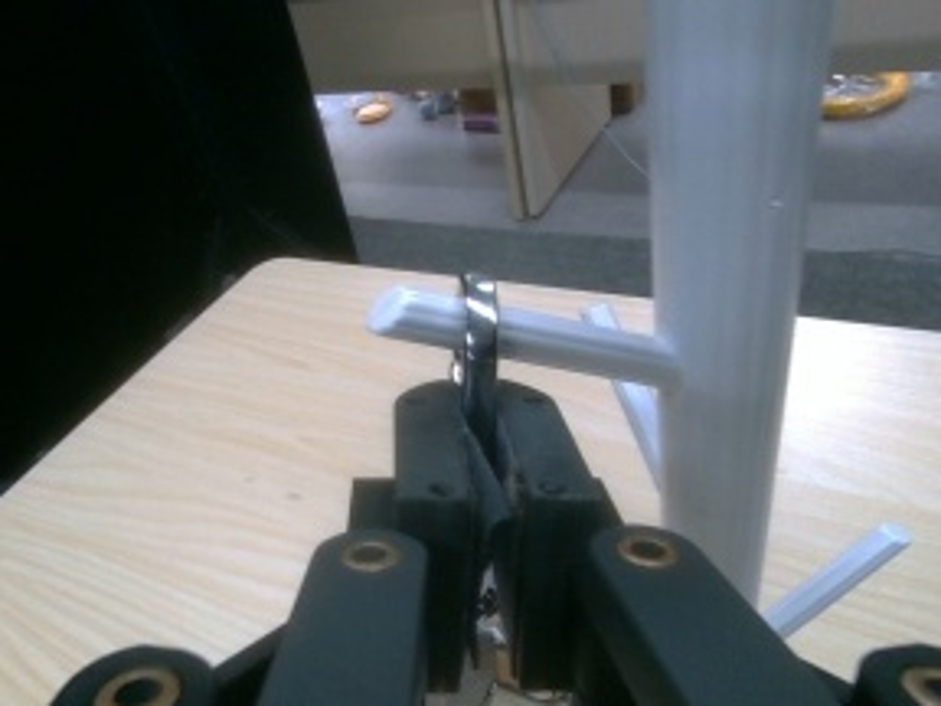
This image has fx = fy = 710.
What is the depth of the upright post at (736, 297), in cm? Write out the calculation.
Real span ≈ 2.0 cm
Opposite edges: (653, 290), (796, 302)
Apparent span = √((796 − 653)² + (302 − 290)²) = 144 px
Distance from the camera = focal length × real span ÷ apparent span = 710 × 2.0 ÷ 144 = 9.9 cm
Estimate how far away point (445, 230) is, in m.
1.899
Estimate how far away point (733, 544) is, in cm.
13.6
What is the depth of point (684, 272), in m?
0.102
